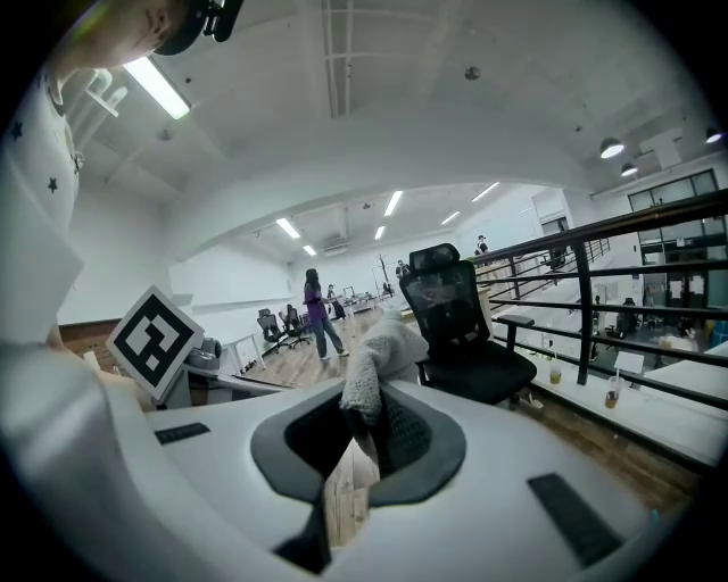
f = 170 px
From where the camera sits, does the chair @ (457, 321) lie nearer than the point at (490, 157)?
Yep.
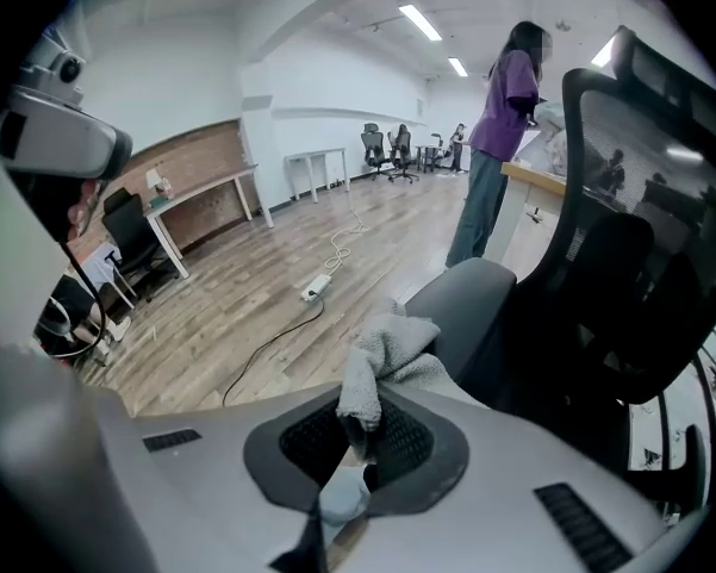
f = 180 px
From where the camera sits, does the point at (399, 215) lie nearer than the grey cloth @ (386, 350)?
Nope.
